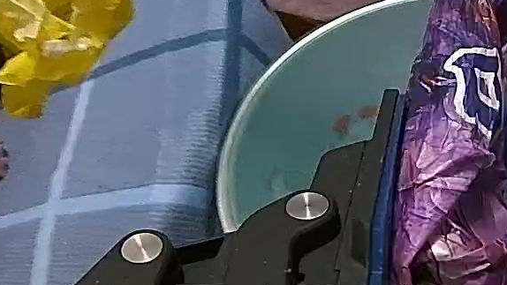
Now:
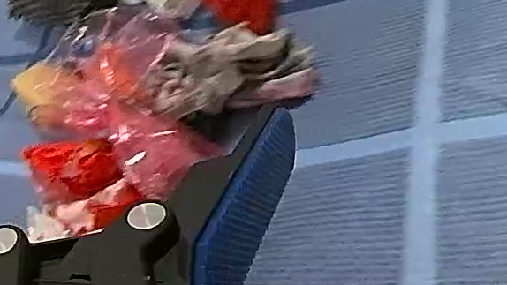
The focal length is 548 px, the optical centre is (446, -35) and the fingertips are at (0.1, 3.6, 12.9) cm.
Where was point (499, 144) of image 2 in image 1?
[92, 217]
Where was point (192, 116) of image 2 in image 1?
out of view
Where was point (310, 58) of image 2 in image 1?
out of view
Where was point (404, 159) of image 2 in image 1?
[37, 226]
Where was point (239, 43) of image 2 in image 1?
out of view
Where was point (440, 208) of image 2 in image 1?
[51, 262]
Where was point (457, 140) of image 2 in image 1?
[68, 213]
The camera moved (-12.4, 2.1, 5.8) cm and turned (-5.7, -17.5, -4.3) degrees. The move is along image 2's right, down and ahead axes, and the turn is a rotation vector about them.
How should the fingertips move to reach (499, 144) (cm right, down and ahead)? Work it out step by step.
In image 1: (92, 217)
Lens distortion: too large to triangulate
Depth ≈ 19.0 cm
Right of the camera ≈ 1.9 cm
Down from the camera ≈ 6.5 cm
Offset = (right, down, depth) − fingertips = (1.9, 6.5, 19.0) − (0.1, 3.6, 12.9) = (1.8, 2.9, 6.1) cm
Between the fingers? no
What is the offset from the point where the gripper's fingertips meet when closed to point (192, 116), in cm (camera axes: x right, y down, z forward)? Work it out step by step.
In image 1: out of view, so can't triangulate
Depth ≈ 20.9 cm
Right of the camera ≈ -10.8 cm
Down from the camera ≈ 6.4 cm
Offset = (right, down, depth) − fingertips = (-10.8, 6.4, 20.9) − (0.1, 3.6, 12.9) = (-10.9, 2.8, 8.0) cm
Between the fingers? no
